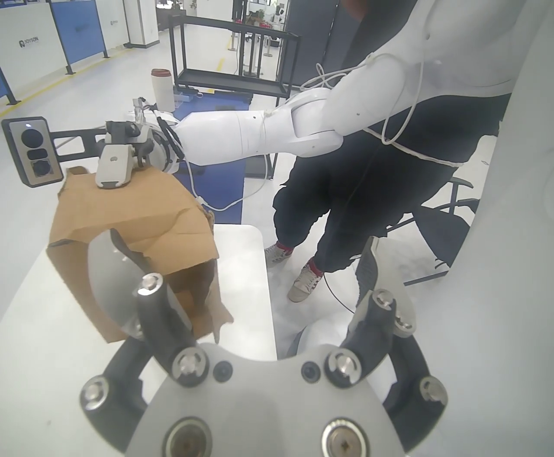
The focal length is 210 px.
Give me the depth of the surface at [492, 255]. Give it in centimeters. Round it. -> 15 centimeters
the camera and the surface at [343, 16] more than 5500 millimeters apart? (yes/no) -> no
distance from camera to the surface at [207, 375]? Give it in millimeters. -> 55 millimeters
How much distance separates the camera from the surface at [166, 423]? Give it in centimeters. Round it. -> 4 centimeters
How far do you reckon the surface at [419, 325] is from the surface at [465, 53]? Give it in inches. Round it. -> 12 inches
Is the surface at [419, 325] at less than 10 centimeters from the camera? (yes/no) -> no
